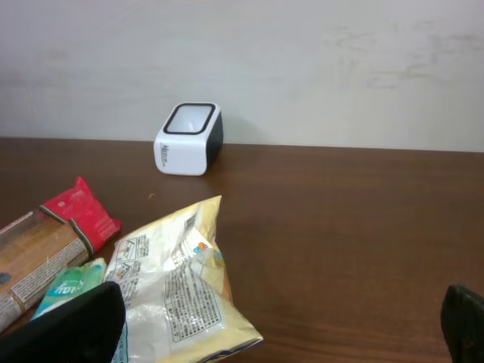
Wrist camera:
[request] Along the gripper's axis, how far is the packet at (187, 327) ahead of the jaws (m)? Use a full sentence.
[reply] Along the tool axis, the packet at (187, 327) sits beyond the tool tip by 0.092 m.
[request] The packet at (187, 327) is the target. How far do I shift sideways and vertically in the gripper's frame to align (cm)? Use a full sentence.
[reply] To center the packet at (187, 327) on the tool axis, the gripper moves 6.6 cm left and 11.7 cm down.
